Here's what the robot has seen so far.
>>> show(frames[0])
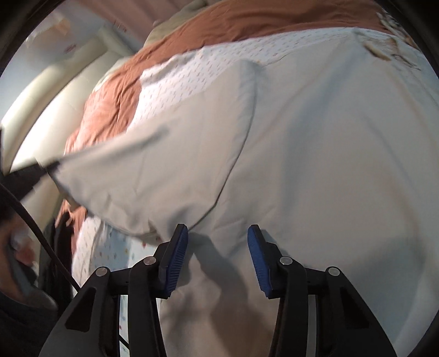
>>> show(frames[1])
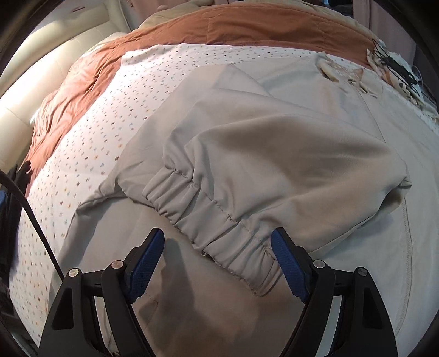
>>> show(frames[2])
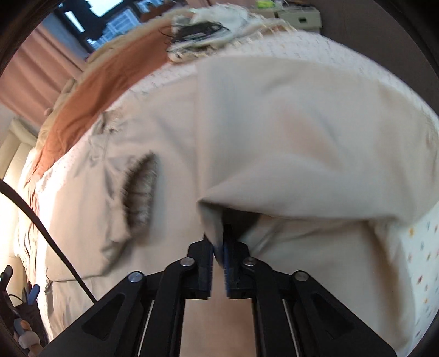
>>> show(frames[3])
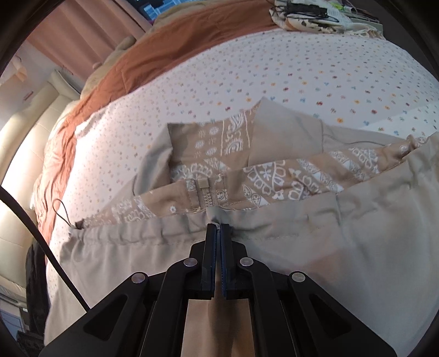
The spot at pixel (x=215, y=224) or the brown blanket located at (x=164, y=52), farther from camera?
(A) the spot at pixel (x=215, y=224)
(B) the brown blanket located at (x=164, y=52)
B
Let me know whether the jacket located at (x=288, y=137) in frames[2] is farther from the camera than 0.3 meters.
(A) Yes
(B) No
B
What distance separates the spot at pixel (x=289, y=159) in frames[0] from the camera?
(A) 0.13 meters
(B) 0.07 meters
A
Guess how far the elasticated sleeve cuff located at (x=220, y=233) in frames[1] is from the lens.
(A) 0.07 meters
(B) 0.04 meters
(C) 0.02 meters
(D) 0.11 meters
D
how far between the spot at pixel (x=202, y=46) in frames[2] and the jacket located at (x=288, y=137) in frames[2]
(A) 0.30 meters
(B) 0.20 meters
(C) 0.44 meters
A
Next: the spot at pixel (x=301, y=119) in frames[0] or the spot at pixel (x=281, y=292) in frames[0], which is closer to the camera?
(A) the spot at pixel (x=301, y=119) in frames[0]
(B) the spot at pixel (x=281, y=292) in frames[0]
B
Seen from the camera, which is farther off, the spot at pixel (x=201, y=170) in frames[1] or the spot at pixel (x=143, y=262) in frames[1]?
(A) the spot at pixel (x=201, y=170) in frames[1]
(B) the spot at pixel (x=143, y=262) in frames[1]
A
